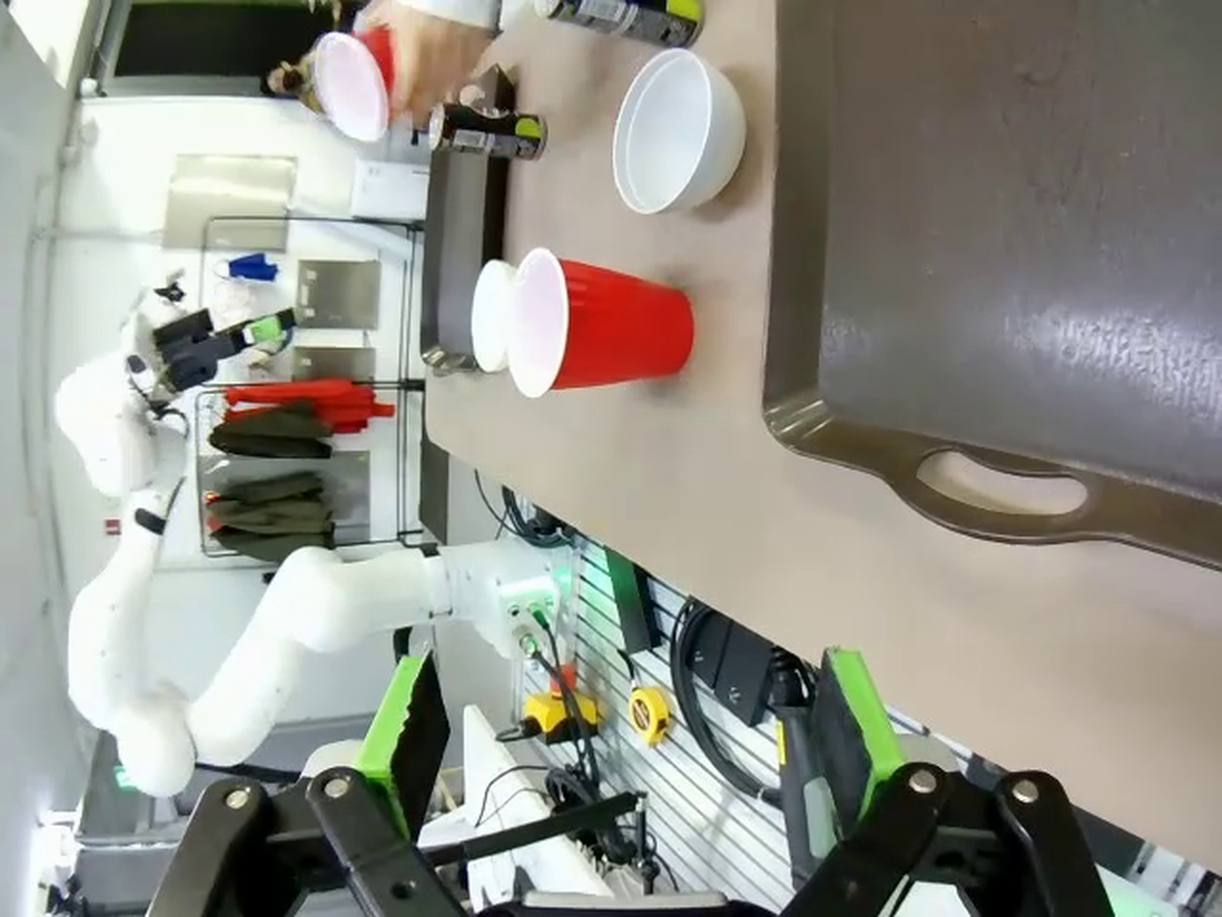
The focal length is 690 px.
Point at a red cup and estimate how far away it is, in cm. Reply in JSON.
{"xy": [592, 325], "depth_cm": 41.7}
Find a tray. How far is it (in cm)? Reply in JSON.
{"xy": [999, 228], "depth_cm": 25.9}
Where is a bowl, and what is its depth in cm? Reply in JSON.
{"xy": [680, 125], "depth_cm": 45.5}
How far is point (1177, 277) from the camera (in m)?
0.190
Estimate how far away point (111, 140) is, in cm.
332.6
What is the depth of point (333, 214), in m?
4.050
